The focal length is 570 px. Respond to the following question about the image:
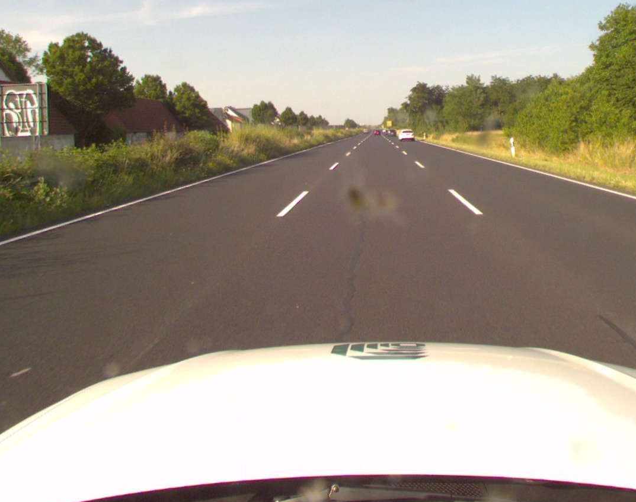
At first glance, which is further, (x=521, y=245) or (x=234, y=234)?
(x=234, y=234)

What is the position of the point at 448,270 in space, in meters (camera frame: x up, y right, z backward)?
(-0.19, 1.44, -6.28)

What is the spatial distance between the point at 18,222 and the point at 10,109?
2595 cm

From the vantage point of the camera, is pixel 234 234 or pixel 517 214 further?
pixel 517 214

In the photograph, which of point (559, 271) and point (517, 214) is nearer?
point (559, 271)

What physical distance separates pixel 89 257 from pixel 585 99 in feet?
118

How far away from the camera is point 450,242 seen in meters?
7.57

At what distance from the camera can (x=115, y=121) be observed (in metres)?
58.1

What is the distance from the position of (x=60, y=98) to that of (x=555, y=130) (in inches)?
1689

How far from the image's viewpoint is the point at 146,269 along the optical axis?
6.79 meters

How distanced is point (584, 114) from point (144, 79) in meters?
61.3

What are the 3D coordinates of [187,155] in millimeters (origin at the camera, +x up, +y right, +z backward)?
(3238, -4354, -19763)

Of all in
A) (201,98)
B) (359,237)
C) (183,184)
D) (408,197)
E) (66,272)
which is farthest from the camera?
(201,98)

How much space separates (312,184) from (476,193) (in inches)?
194

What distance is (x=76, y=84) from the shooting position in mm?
46695

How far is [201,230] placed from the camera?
365 inches

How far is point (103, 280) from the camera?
636 centimetres

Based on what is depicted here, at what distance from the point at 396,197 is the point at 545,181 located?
5.42 metres

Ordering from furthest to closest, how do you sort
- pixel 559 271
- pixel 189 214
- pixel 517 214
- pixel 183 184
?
pixel 183 184 > pixel 189 214 > pixel 517 214 > pixel 559 271

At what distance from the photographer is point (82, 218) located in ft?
35.6

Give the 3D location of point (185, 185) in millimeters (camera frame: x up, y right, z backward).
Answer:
(1847, -3621, -16427)

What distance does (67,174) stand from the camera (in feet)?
40.5

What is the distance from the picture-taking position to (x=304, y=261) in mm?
6907
